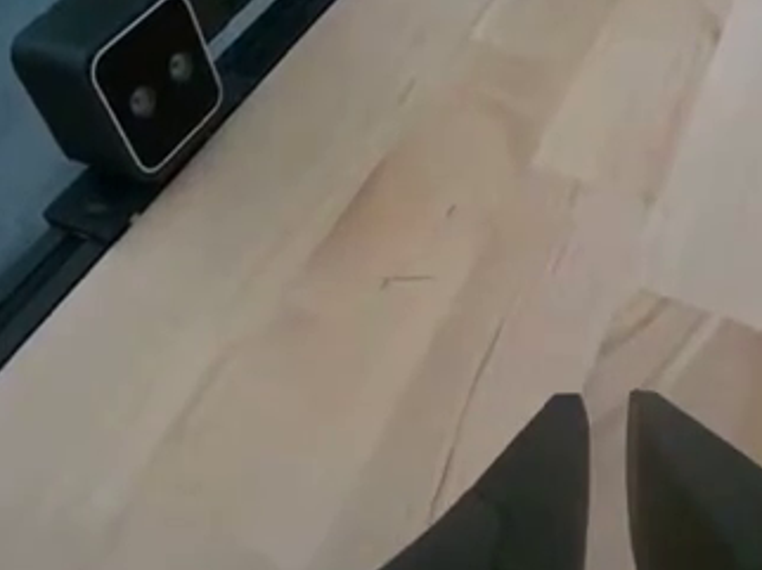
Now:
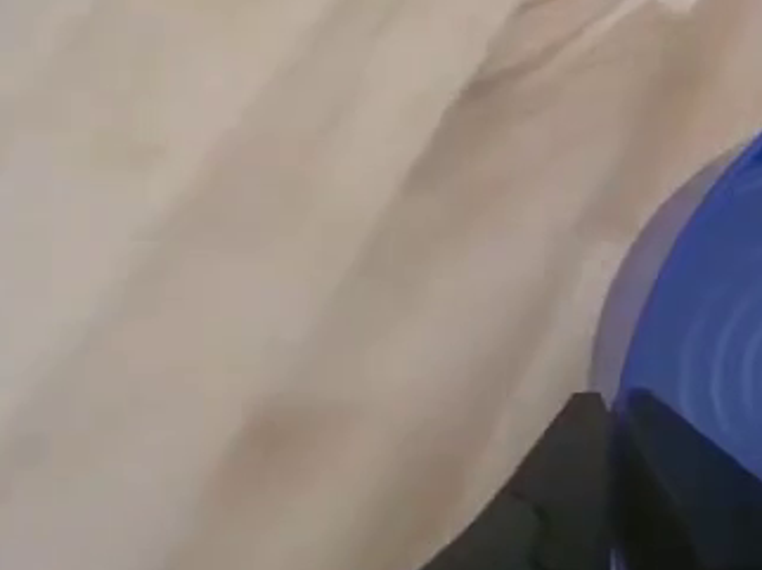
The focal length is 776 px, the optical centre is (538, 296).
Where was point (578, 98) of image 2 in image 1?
hidden
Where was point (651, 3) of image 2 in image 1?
[730, 323]
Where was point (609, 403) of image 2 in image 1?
on the gripper
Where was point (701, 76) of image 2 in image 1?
out of view
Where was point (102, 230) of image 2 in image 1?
out of view
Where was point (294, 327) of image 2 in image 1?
out of view
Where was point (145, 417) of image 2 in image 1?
out of view
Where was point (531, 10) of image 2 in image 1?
[615, 350]
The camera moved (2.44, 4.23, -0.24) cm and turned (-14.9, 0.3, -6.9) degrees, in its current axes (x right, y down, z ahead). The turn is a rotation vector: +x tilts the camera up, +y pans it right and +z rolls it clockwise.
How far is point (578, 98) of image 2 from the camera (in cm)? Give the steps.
In image 1: hidden, so can't triangulate
Estimated depth ≈ 21.4 cm
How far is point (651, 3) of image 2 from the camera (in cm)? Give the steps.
In image 1: (730, 323)
Lens distortion: small
Corrected for the turn = (730, 323) rotated by (14.9, -0.3, 6.9) degrees = (737, 142)
Disparity in y = 142 − 3 = 139 px
Pixels from centre = 142 − 296 = -154 px
Depth = (focal length × move down − pixels from centre × move ahead) ÷ disparity = (776 × 4.23 − (-154) × (-0.24)) ÷ 139 = (3282.48 − 36.96) ÷ 139 = 3245.52 ÷ 139 = 23.3 cm
